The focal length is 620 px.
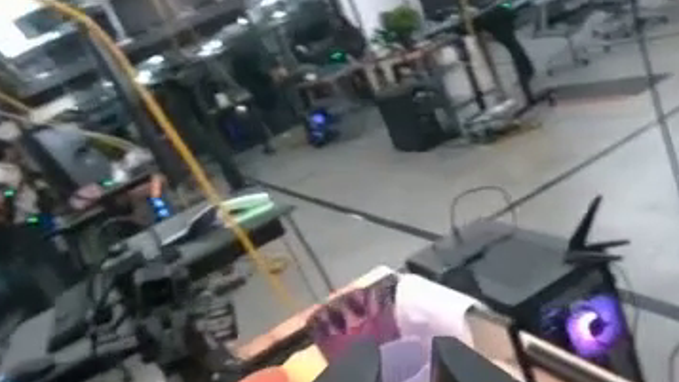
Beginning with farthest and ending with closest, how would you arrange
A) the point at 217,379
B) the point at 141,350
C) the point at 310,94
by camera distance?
1. the point at 310,94
2. the point at 217,379
3. the point at 141,350

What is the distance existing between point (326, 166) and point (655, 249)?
3.513m

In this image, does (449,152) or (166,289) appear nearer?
(166,289)

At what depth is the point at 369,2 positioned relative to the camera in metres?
5.305

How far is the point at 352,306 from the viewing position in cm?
63.1

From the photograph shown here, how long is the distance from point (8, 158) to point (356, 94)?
9.245 ft

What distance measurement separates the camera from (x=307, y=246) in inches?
168.88

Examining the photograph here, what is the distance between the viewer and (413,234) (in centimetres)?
366.6

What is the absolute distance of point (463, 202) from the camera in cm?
382.7

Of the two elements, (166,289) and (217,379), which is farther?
(217,379)

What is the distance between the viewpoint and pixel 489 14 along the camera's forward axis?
4915 mm

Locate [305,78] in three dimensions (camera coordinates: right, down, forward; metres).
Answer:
(-0.284, -0.930, 5.381)

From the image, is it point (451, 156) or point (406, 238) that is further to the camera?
point (451, 156)

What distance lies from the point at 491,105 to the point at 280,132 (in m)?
1.778

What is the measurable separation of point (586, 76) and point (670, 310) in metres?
3.561

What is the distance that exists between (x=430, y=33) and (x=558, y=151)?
153.8cm

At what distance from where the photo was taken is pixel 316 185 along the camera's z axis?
5304 mm

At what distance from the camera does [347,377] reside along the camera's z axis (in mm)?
86

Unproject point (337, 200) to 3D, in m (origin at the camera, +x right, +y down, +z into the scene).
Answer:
(-0.013, 0.086, 5.005)

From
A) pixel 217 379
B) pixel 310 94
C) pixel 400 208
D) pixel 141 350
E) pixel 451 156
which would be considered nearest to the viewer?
pixel 141 350

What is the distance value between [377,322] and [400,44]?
4.732m

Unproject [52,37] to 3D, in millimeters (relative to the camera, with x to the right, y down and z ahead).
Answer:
(-1960, -1041, 4418)

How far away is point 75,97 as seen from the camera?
4264 mm
